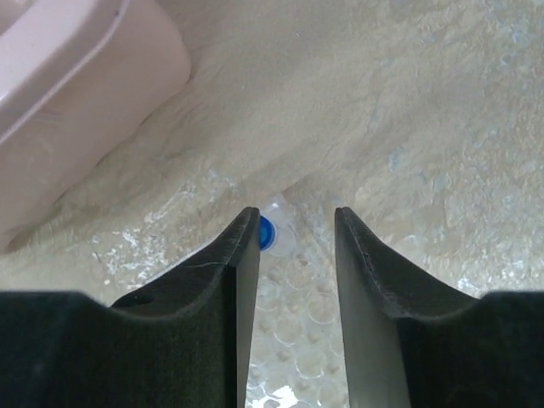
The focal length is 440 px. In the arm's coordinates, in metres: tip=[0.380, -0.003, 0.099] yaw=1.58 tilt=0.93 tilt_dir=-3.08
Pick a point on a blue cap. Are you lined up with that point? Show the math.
Blue cap: at (270, 237)
Spot straight below the gripper: (311, 204)
Error right in the picture ≈ -0.022 m
Error up in the picture ≈ -0.018 m
Picture right, in the arm's axes = (cos(yaw), sin(yaw)) = (cos(1.58), sin(1.58)) = (-0.009, 1.000)
Picture up, in the arm's axes = (-sin(yaw), cos(yaw)) = (-1.000, -0.009)
Move = error right × picture right + error up × picture up = -0.022 × (-0.009, 1.000) + (-0.018) × (-1.000, -0.009) = (0.018, -0.022) m
Target = tip + move = (0.380, -0.003) + (0.018, -0.022) = (0.398, -0.025) m
Length of the move = √(0.018² + (-0.022)²) = 0.028 m
Lined up (within 0.02 m)? 0.028 ≥ 0.02, so no
